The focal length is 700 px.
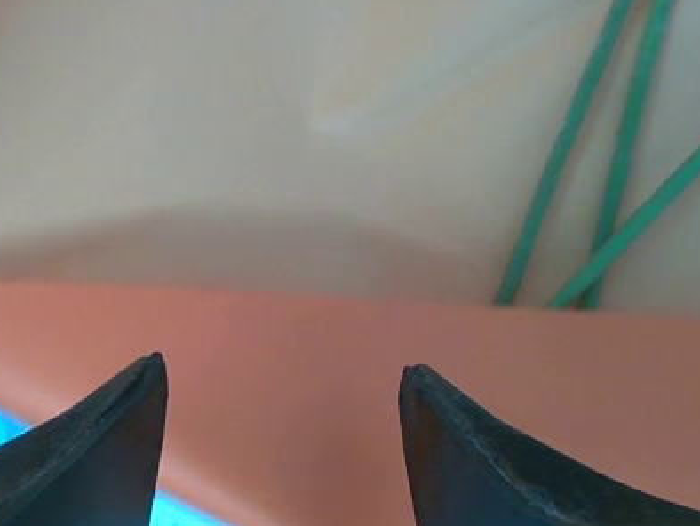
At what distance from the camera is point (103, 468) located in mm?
97

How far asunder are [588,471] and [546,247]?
119 mm

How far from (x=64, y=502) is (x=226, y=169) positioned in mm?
171

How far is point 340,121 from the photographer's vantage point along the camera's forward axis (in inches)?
8.89

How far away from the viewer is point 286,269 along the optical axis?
0.755 ft

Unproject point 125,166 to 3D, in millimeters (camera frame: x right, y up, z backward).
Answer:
(-84, 36, -255)

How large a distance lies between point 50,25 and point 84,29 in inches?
0.77

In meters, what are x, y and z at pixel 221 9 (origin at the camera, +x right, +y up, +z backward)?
(-0.045, 0.088, -0.243)

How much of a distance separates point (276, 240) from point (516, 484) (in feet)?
0.52

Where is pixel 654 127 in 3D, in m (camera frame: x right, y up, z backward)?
(0.081, 0.036, -0.194)

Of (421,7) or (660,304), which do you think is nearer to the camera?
(660,304)

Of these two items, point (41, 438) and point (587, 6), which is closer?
point (41, 438)

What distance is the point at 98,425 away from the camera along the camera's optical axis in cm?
10.1

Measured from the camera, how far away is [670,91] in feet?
0.64

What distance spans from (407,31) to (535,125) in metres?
0.05

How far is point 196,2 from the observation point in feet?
0.81

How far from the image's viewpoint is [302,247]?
22.9 centimetres

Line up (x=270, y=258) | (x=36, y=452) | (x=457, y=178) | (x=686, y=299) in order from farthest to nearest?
(x=270, y=258) → (x=457, y=178) → (x=686, y=299) → (x=36, y=452)

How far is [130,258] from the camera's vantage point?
25.3 centimetres

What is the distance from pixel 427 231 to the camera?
0.704 ft

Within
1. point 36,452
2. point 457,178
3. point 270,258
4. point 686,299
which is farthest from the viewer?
point 270,258

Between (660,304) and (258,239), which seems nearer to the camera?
(660,304)

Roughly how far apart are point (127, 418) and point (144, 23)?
186 mm
